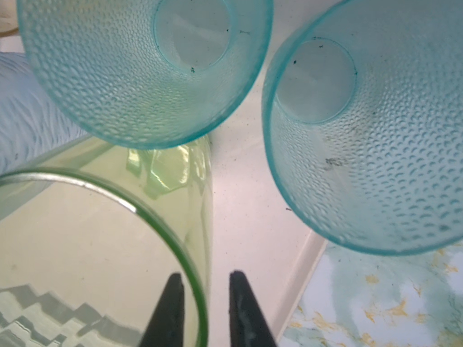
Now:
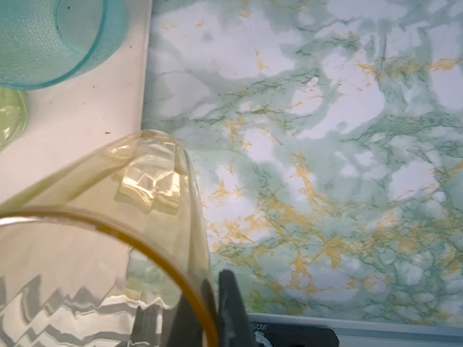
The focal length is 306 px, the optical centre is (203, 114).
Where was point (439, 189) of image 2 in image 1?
out of view
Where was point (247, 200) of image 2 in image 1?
[427, 330]
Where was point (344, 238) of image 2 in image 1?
out of view
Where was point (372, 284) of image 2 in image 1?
out of view
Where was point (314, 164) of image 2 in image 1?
out of view
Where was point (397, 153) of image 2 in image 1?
out of view
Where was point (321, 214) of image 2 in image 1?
out of view
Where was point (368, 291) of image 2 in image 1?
out of view
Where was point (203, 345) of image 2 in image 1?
on the gripper
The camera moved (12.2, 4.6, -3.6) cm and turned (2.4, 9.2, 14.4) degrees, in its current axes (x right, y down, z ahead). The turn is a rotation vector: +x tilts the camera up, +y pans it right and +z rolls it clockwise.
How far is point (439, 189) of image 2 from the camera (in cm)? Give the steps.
Same point in image 1: out of view, so can't triangulate
Estimated depth ≈ 30.5 cm
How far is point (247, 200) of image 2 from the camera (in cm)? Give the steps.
Same point in image 1: (427, 330)
Lens distortion: small, but non-square pixels can throw off triangulation
Estimated depth ≈ 28.8 cm
